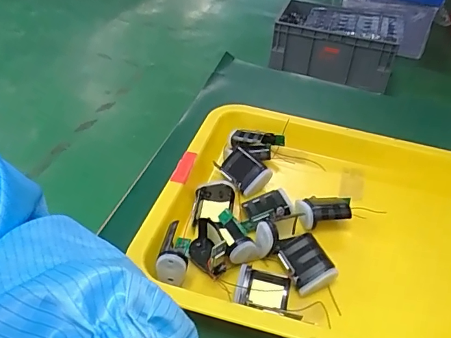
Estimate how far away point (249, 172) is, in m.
0.415
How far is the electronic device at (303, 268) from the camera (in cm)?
35.2
